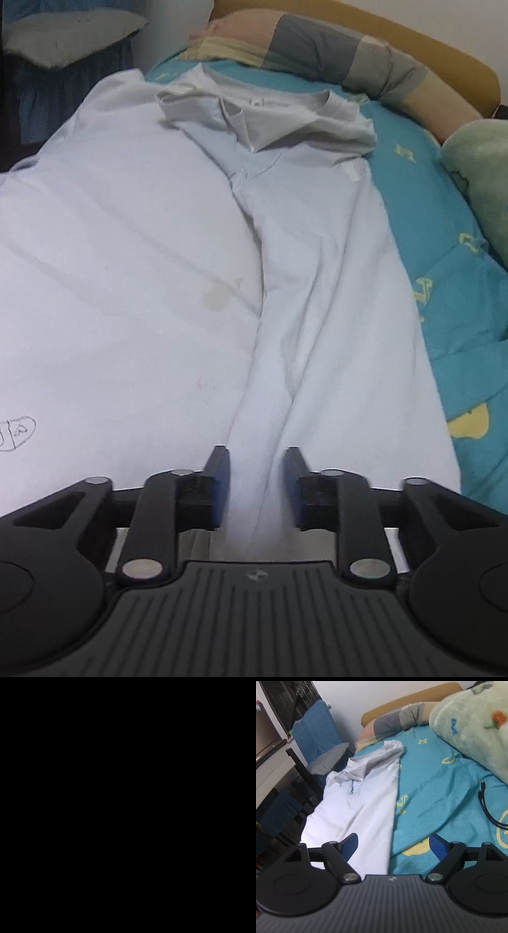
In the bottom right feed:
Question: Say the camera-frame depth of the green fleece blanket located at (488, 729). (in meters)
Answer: 0.207 m.

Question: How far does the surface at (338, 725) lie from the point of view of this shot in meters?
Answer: 1.233 m.

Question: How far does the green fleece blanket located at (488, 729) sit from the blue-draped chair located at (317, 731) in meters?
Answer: 1.357 m.

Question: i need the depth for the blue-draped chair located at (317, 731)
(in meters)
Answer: 1.127 m.

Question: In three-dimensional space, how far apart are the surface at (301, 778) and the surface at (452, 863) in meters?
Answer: 1.219 m.

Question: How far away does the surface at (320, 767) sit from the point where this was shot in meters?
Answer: 0.932 m.

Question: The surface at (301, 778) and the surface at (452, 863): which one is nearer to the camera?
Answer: The surface at (452, 863).

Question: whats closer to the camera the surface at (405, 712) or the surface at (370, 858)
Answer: The surface at (370, 858).

